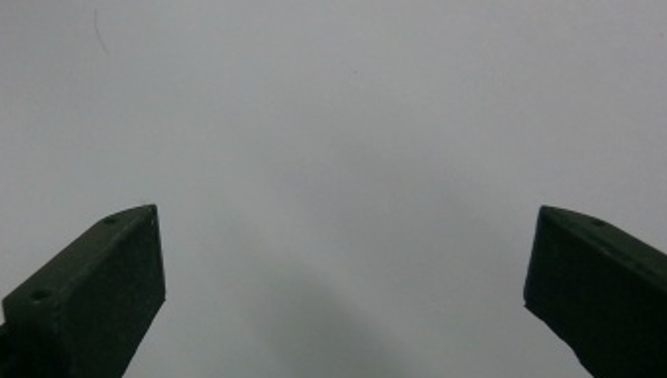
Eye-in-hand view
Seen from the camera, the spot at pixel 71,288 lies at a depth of 5.9 cm.
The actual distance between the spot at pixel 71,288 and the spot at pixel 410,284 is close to 11.5 cm.
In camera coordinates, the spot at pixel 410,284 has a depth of 15.2 cm.
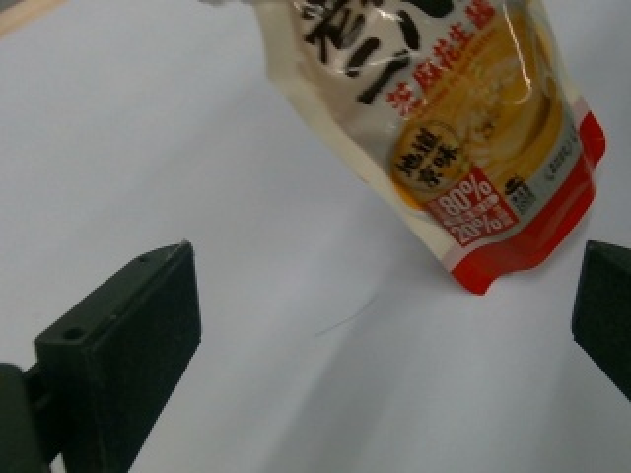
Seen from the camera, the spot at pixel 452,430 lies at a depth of 13.9 cm.
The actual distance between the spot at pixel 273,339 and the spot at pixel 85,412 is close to 10.4 cm.
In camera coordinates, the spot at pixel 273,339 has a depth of 16.5 cm.
